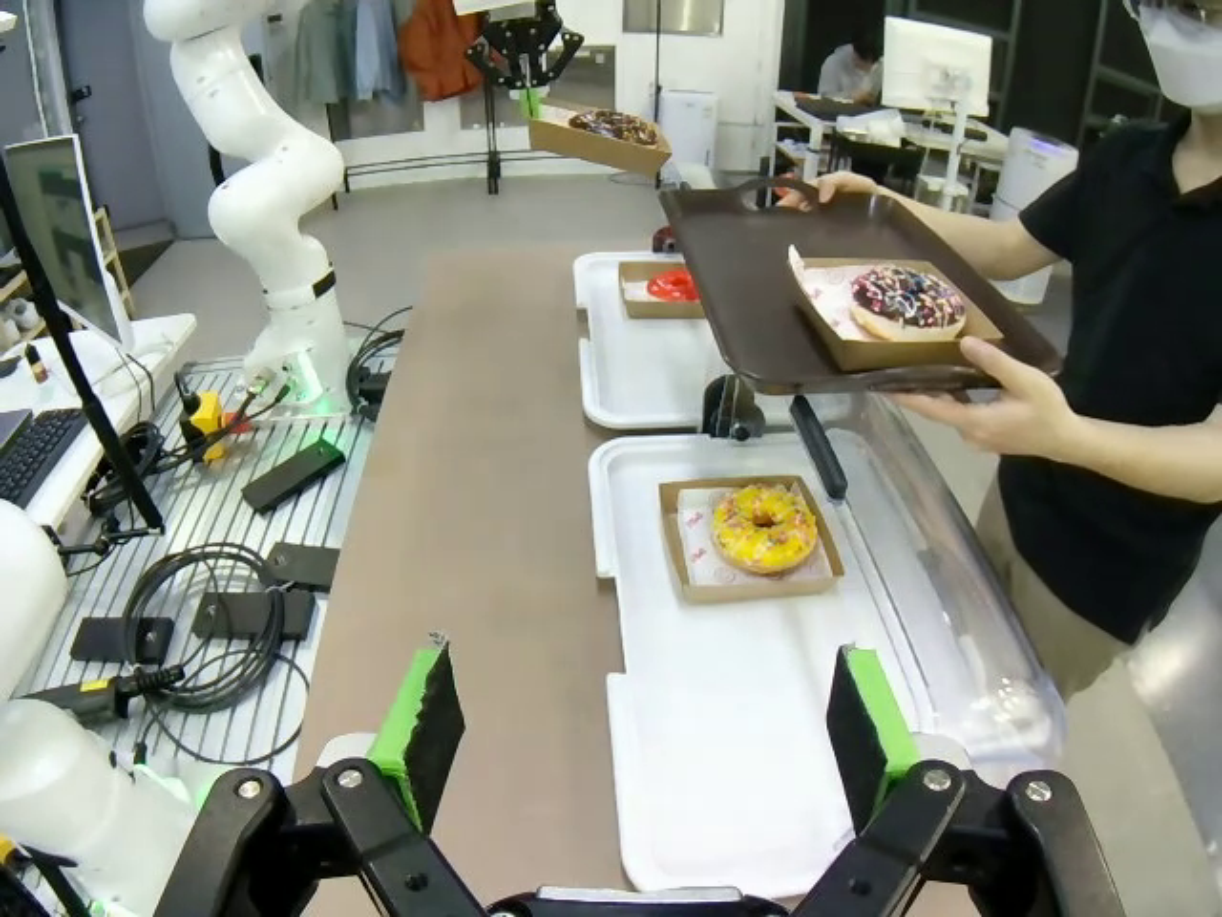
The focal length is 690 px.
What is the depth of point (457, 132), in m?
3.609
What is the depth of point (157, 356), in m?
1.019
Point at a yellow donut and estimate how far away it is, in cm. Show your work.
Location: (766, 533)
Edge pixels: (713, 530), (816, 530)
Span in pixels = 816 − 713 = 103 px
Actual span ≈ 9.3 cm
Depth = focal length × actual span / span in pixels = 690 × 9.3 / 103 = 62.3 cm
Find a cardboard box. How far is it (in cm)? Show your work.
Location: (669, 491)
Edge pixels: (667, 545), (829, 531)
Span in pixels = √((829 − 667)² + (545 − 531)²) = 163 px
Actual span ≈ 14.8 cm
Depth = focal length × actual span / span in pixels = 690 × 14.8 / 163 = 62.7 cm
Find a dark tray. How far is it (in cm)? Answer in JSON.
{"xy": [736, 243], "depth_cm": 68.8}
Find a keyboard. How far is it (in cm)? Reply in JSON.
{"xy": [35, 444], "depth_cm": 82.3}
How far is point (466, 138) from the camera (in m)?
3.644
